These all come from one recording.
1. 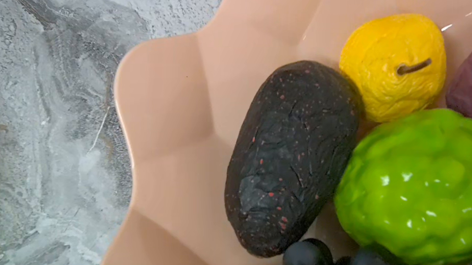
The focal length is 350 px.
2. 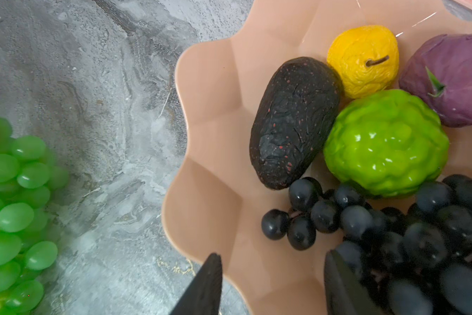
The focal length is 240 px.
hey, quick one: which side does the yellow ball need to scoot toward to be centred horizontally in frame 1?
Left.
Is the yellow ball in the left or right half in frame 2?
Right.
